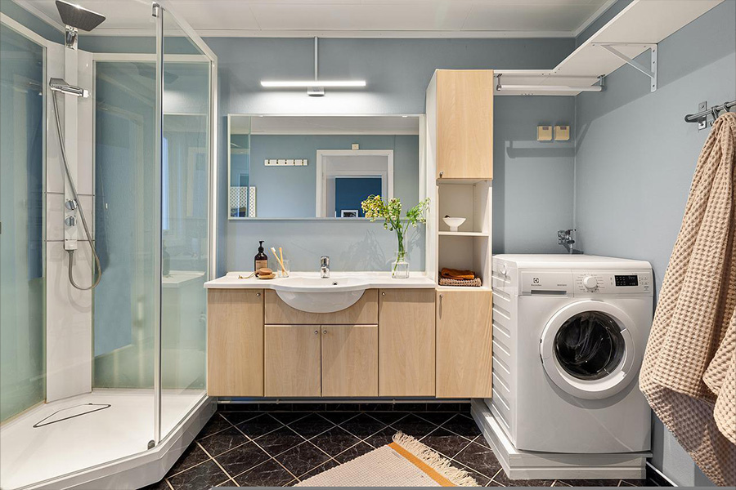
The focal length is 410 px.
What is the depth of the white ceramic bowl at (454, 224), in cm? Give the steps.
Edges: (442, 219), (465, 220)
Physical span ≈ 14.3 cm
Apparent span = sqrt((465 - 442)^2 + (220 - 219)^2) = 23 px
Depth = focal length * physical span / apparent span = 410 * 14.3 / 23 = 254.9 cm
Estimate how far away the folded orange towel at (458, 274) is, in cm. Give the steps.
Edges: (439, 272), (475, 276)
Physical span ≈ 22.1 cm
Apparent span = sqrt((475 - 439)^2 + (276 - 272)^2) = 36 px
Depth = focal length * physical span / apparent span = 410 * 22.1 / 36 = 251.7 cm
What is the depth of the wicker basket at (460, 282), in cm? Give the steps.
Edges: (438, 282), (481, 282)
Physical span ≈ 25.8 cm
Apparent span = 481 - 438 = 43 px
Depth = focal length * physical span / apparent span = 410 * 25.8 / 43 = 246.0 cm
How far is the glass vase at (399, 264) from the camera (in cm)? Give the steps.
Edges: (400, 250), (400, 278)
Physical span ≈ 18.3 cm
Apparent span = 278 - 250 = 28 px
Depth = focal length * physical span / apparent span = 410 * 18.3 / 28 = 268.0 cm
